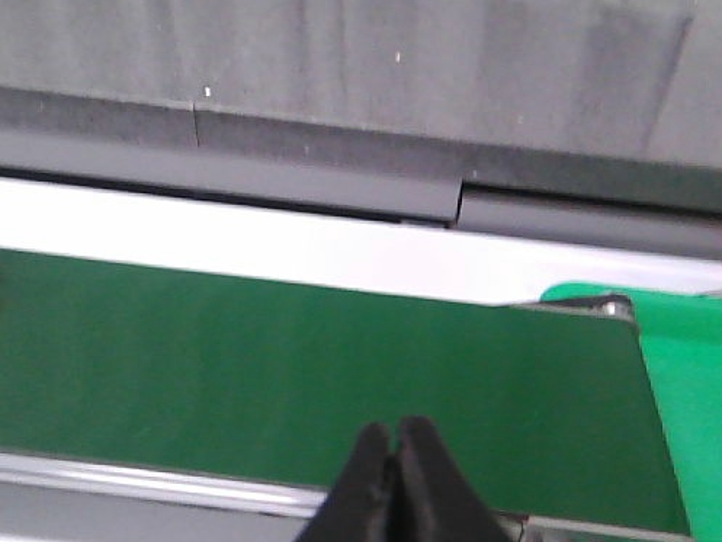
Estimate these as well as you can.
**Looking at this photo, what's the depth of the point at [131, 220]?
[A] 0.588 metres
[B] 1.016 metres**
[A] 0.588 metres

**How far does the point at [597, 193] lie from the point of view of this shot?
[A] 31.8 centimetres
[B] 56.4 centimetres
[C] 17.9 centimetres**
[B] 56.4 centimetres

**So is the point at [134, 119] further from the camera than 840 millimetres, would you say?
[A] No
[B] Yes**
[A] No

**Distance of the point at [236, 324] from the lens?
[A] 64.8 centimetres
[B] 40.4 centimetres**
[B] 40.4 centimetres

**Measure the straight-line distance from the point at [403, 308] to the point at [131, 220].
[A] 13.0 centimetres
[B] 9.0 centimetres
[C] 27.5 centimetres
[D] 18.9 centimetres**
[C] 27.5 centimetres

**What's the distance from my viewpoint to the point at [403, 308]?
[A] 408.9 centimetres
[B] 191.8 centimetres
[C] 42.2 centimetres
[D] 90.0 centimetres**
[C] 42.2 centimetres

